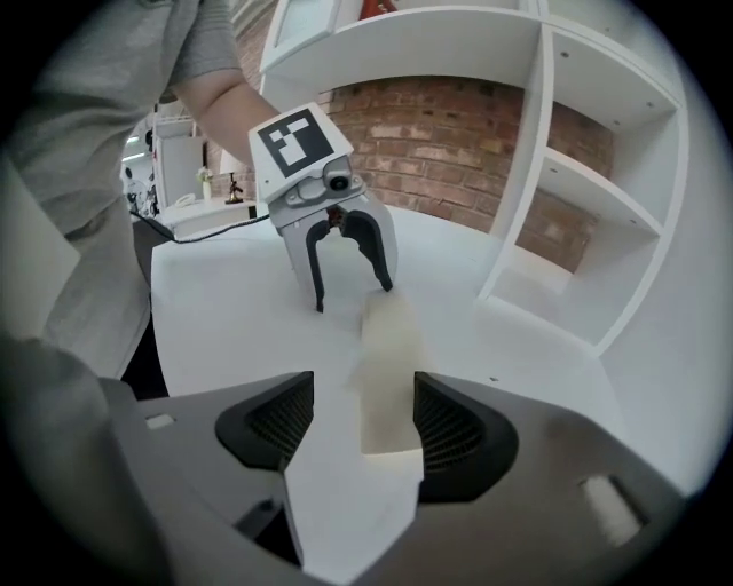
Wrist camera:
How much distance separates the camera from the spot at [477, 147] in m?

0.363 metres

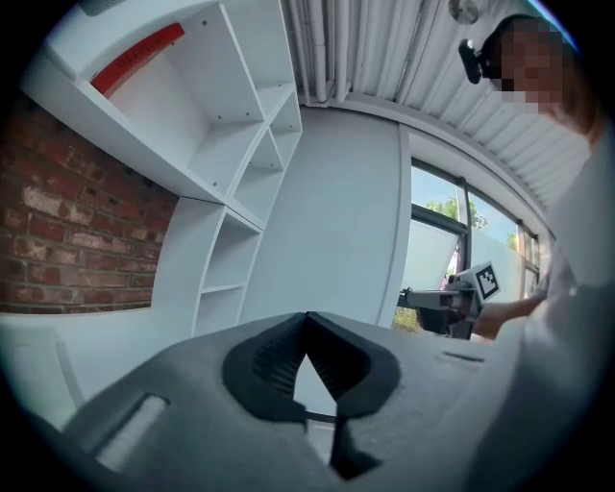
How much distance separates the camera from the spot at [364, 238] in m?

0.914 metres

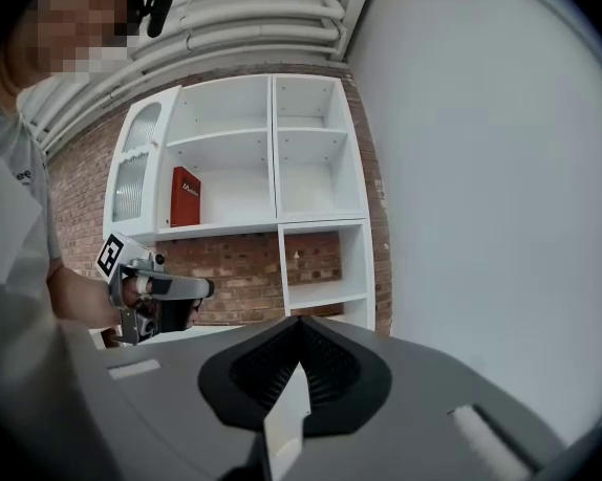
How much distance separates the camera from the spot at [237, 184] in m?

0.687 metres

